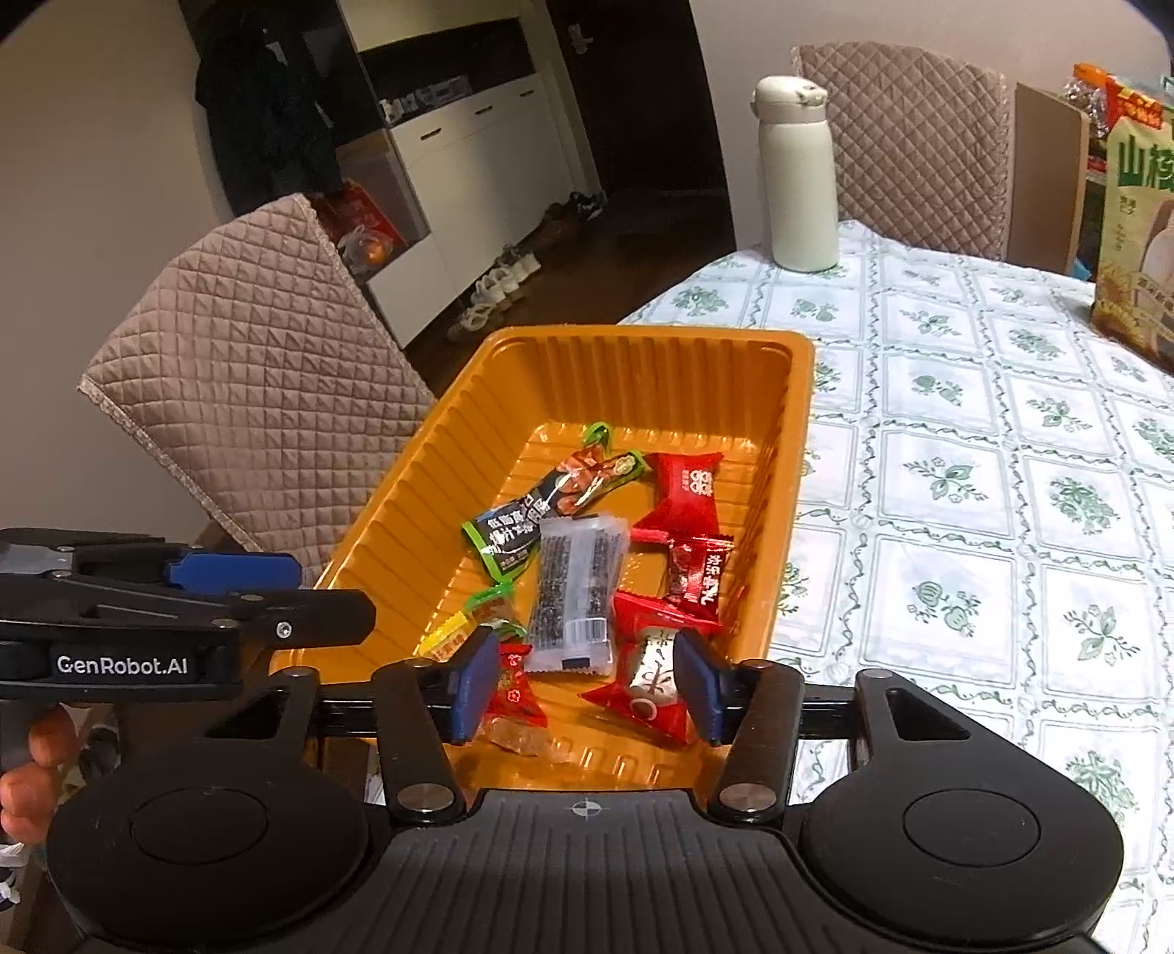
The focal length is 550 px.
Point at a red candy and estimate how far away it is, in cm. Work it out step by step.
Pixel: (687, 511)
Edge pixels: (676, 538), (679, 454)
Size in the image = sqrt((679 - 676)**2 + (538 - 454)**2) = 84 px
Physical size ~ 4.6 cm
Depth = focal length * physical size / size in the image = 550 * 4.6 / 84 = 30.1 cm
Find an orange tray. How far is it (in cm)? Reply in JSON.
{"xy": [670, 389], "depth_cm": 33.3}
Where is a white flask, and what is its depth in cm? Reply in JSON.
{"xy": [789, 107], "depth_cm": 34.1}
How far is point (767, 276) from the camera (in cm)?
46.4
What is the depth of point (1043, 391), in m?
0.291
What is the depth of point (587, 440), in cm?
33.5
